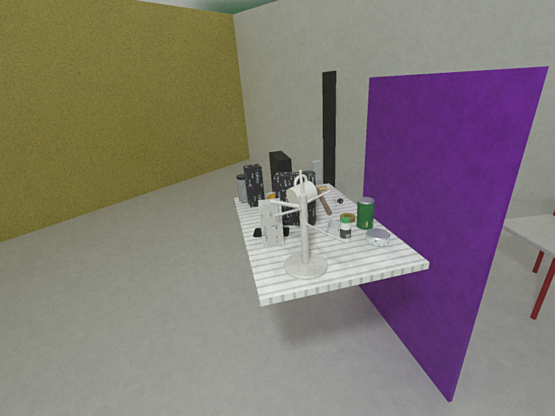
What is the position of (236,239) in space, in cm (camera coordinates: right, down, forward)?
(-40.5, 31.5, 279.9)

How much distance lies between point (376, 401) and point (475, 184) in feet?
3.522

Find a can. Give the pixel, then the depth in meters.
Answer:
(365,213), 1.103 meters

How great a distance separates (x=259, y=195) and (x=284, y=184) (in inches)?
11.62

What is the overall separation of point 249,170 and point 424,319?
1.120m

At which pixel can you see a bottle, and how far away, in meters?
(345, 229), 1.043 meters

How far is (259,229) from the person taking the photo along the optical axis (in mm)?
1191

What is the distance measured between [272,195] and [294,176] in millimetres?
291

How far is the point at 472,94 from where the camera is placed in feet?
3.042

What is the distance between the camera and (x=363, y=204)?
1090 millimetres

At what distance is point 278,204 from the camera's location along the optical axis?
2.868ft

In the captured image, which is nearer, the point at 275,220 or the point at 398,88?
the point at 275,220

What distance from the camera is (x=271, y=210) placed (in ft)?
3.309

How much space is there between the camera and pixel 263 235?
1.047 meters

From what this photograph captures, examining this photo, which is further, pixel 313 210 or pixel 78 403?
pixel 78 403

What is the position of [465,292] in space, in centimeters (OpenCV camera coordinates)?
(73.2, 32.7, 108.9)

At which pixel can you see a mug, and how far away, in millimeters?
(296,191), 955 millimeters

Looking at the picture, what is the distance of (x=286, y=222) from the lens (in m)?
1.221

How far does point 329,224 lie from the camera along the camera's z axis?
1147mm

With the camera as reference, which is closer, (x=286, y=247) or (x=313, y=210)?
(x=286, y=247)
